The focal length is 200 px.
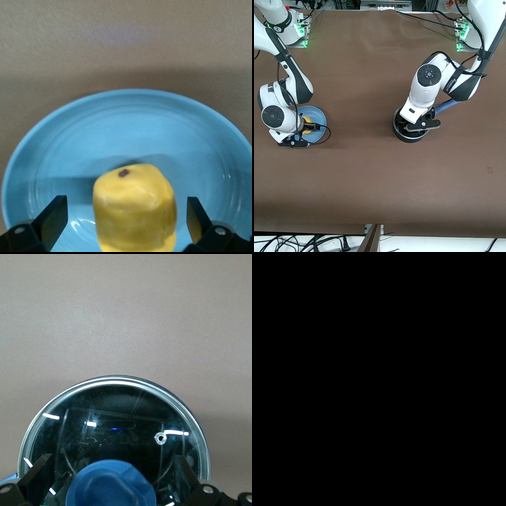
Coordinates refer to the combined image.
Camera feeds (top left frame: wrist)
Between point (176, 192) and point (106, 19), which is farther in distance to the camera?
point (176, 192)

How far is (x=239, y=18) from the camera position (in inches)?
5.18

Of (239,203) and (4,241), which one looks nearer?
(4,241)

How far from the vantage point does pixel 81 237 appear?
0.609ft

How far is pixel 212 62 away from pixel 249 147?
65mm

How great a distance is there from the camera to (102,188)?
14.4 cm

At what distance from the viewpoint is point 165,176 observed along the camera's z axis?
16.4cm

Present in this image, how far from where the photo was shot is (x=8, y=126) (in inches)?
6.36

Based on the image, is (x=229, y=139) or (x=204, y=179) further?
(x=204, y=179)

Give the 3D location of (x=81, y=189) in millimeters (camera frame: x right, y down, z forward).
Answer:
(-37, 53, 171)

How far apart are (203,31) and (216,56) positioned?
0.020 m

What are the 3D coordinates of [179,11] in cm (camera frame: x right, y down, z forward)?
(3.6, -7.6, 13.2)

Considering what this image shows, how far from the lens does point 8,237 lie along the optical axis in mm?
105

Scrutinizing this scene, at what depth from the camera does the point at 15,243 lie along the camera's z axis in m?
0.101

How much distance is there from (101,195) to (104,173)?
0.97 inches

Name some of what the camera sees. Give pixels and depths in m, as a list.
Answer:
- potato (135, 207): 0.135 m

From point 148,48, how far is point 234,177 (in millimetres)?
120

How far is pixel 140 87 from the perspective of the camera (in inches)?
5.87
